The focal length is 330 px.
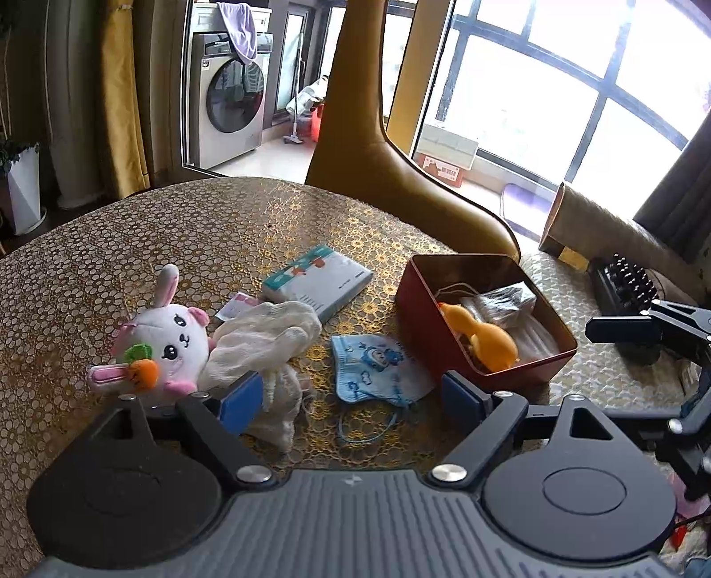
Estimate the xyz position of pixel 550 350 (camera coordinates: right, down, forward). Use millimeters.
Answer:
(246, 66, 355)

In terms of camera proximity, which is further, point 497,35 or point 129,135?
point 497,35

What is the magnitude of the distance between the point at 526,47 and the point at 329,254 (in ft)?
7.858

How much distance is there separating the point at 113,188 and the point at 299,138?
150.8 centimetres

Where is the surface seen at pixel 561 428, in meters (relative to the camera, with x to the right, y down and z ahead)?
(0.055, 0.035, 0.069)

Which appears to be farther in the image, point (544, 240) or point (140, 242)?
point (544, 240)

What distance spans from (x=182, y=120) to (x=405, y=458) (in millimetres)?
1658

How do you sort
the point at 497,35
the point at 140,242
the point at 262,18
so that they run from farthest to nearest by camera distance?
the point at 497,35 > the point at 262,18 > the point at 140,242

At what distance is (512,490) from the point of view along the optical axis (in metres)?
0.051

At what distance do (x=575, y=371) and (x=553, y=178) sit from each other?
2.278 metres

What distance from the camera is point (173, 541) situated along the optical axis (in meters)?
0.037

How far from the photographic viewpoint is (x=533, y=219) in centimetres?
200.7

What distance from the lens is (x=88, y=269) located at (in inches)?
14.42

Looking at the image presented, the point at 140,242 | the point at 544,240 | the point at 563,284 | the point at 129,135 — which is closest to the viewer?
the point at 140,242

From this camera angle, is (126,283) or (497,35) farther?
(497,35)

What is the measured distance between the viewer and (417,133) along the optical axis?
0.991 metres

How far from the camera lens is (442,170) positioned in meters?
2.164

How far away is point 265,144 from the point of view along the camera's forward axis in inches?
85.40

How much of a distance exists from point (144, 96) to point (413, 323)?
1.578 m

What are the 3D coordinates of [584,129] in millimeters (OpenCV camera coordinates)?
(1706, -1226, 1758)

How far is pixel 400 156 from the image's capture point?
0.821 m

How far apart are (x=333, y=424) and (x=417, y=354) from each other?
13.0 centimetres

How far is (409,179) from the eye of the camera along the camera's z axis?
80.7 cm
